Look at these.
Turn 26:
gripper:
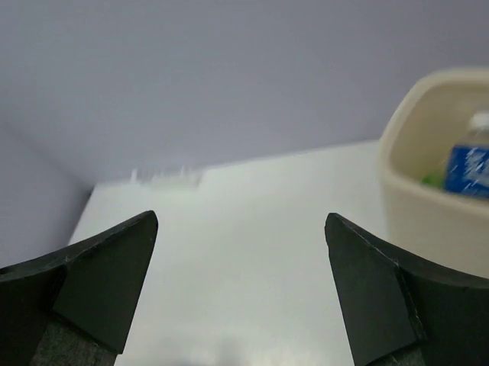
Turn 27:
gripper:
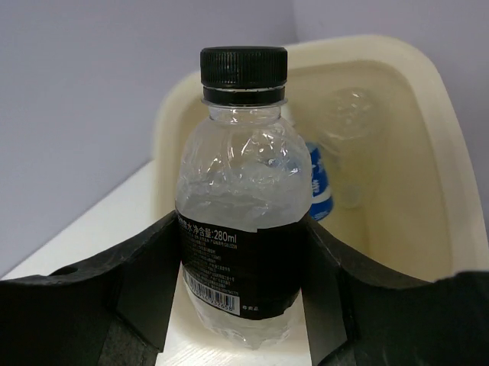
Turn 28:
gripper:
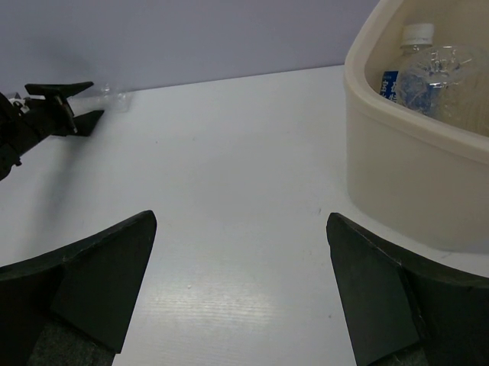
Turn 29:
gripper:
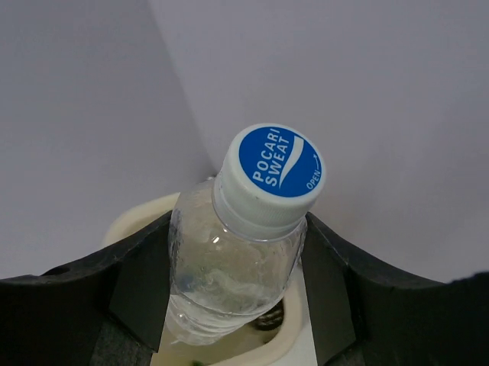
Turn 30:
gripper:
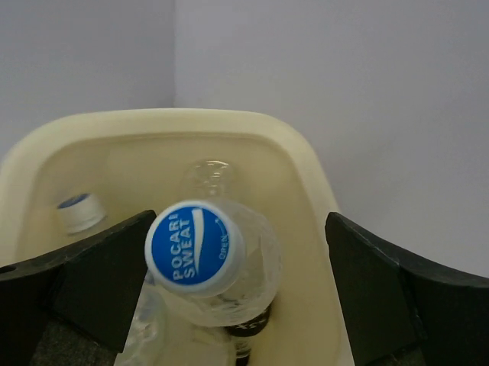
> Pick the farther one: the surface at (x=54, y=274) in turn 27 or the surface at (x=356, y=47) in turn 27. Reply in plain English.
The surface at (x=356, y=47) in turn 27, by depth.
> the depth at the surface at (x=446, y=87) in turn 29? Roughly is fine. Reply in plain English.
Close to 19 centimetres.
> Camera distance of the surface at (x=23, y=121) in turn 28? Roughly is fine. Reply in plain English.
It's roughly 51 centimetres from the lens.
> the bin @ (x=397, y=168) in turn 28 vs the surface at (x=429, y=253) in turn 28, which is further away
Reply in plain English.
I think the surface at (x=429, y=253) in turn 28.
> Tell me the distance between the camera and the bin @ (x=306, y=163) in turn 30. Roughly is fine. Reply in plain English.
About 23 centimetres.
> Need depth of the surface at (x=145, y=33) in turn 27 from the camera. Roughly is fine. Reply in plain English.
I'd say 34 centimetres.
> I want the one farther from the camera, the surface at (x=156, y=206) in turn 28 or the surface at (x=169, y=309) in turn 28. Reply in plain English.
I'd go with the surface at (x=156, y=206) in turn 28.
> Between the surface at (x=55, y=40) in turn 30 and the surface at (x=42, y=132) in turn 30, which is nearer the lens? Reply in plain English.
the surface at (x=42, y=132) in turn 30
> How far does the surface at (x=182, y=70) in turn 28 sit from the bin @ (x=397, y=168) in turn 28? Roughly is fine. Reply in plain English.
roughly 49 centimetres
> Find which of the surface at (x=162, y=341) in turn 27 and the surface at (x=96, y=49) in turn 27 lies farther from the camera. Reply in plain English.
The surface at (x=96, y=49) in turn 27 sits farther back.
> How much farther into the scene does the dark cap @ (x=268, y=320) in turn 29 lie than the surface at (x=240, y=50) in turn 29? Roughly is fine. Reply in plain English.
Something like 10 centimetres.
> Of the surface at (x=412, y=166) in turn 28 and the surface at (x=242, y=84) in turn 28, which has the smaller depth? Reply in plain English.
The surface at (x=412, y=166) in turn 28 is in front.
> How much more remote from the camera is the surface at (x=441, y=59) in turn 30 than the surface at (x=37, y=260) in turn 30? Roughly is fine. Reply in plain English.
11 centimetres.
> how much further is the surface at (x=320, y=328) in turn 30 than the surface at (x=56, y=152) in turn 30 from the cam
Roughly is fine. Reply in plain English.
The gap is 3 centimetres.
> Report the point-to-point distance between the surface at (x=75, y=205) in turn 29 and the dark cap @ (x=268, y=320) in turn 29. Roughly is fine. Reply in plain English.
It's about 35 centimetres.
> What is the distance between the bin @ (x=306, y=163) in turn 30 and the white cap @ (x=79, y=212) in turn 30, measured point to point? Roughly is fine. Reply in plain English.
About 18 centimetres, straight-line.
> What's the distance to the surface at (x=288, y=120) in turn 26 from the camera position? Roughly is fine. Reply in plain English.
Around 67 centimetres.
